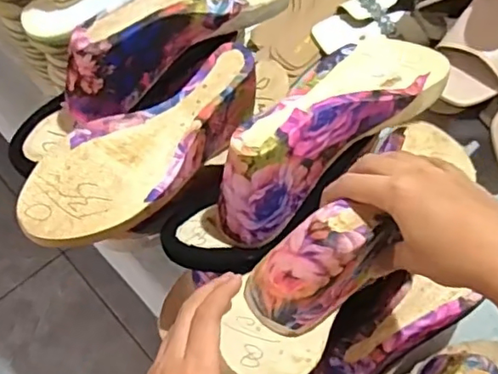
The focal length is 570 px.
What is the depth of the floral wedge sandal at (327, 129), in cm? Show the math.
Opposite edges: (221, 229), (431, 48)
Physical size ≈ 22.7 cm
Apparent size = √((431 - 221)² + (229 - 48)²) = 277 px
Distance = focal length · physical size / apparent size = 570 · 22.7 / 277 = 46.7 cm
